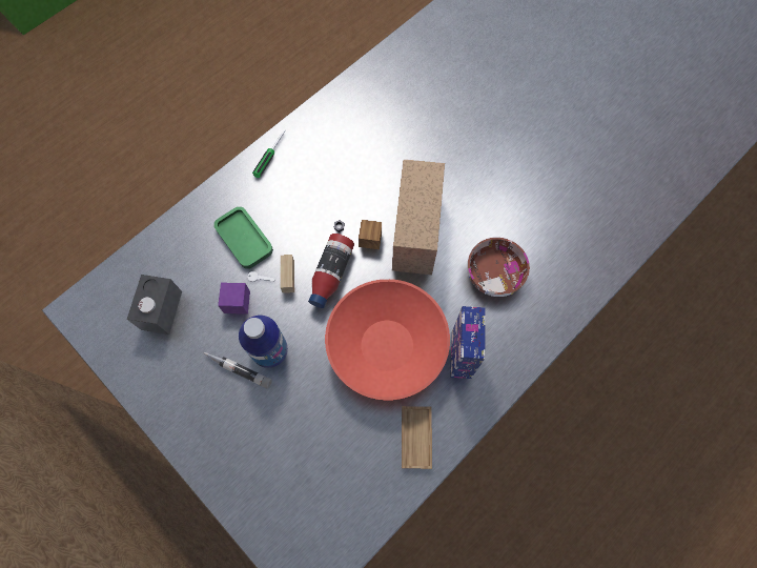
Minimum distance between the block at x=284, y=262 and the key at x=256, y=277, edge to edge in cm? Approx. 1.3 cm.
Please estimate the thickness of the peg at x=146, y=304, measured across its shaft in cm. Approx. 2.6 cm.
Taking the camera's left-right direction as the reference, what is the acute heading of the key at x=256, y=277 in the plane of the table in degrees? Approx. 1 deg.
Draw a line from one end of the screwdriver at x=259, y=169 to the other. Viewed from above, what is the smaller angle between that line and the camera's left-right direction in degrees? Approx. 64 deg.
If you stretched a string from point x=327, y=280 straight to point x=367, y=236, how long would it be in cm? Approx. 11.1 cm.
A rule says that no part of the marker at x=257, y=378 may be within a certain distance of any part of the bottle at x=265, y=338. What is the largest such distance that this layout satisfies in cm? Approx. 1.3 cm.
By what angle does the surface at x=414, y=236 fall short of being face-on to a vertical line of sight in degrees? Approx. 0 deg.
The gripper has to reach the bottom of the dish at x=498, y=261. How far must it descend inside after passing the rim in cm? Approx. 2.9 cm.
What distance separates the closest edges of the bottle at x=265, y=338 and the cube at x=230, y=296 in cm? Approx. 4.4 cm.
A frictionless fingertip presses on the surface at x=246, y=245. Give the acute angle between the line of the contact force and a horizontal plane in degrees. Approx. 90 deg.
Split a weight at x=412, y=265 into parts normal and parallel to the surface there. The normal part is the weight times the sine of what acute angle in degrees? Approx. 0 deg.
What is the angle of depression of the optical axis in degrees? Approx. 69 deg.
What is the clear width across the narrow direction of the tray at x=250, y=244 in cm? Approx. 5.3 cm.
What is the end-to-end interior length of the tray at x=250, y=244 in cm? Approx. 10.2 cm.
